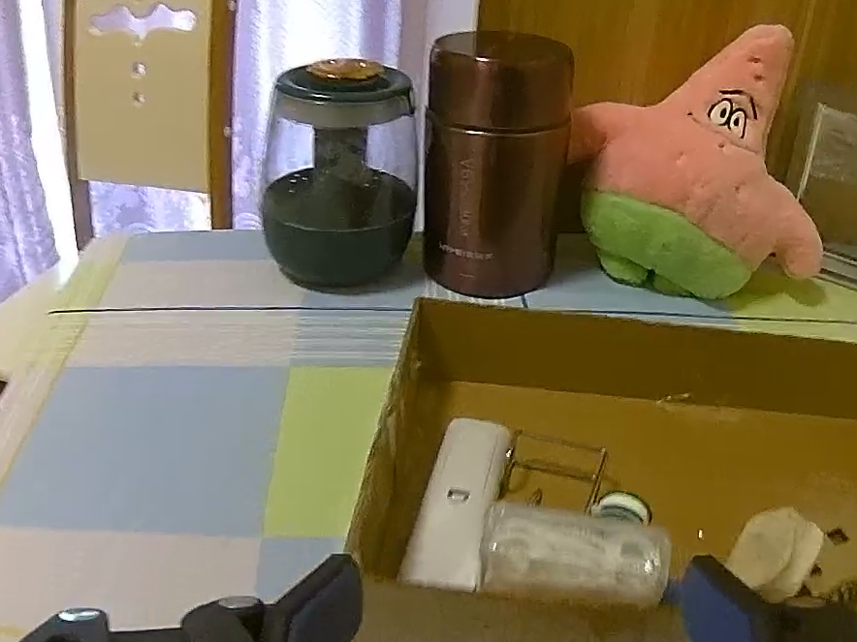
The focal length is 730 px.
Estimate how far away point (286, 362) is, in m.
0.47
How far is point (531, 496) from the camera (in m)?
0.40
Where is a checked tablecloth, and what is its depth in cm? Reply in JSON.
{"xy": [158, 456], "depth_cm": 38.8}
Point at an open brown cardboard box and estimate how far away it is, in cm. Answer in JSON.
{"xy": [648, 340], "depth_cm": 44.9}
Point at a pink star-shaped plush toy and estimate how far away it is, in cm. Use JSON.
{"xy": [701, 175], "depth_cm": 51.2}
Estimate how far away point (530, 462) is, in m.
0.42
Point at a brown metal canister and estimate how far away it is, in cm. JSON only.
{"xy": [497, 161], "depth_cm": 50.2}
